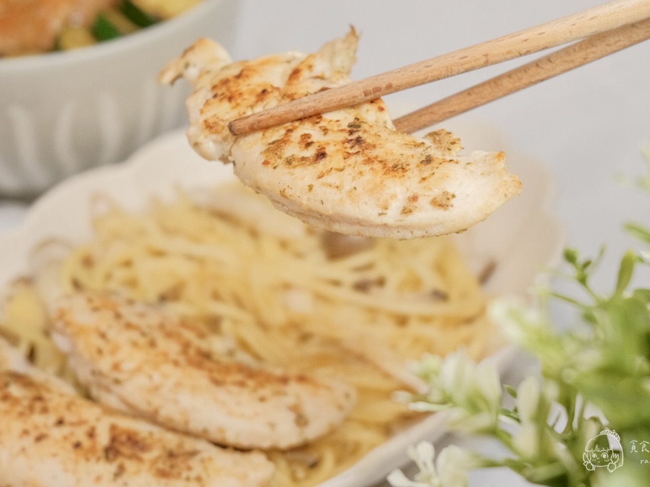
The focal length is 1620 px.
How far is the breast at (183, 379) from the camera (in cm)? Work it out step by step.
Opposite edges: (50, 316), (337, 425)
Real span ~ 9.5 cm
Span in the image = sqrt((337 - 50)**2 + (425 - 316)**2) = 307 px
Distance from the camera = focal length * real span / span in the image = 1620 * 9.5 / 307 = 50.1 cm
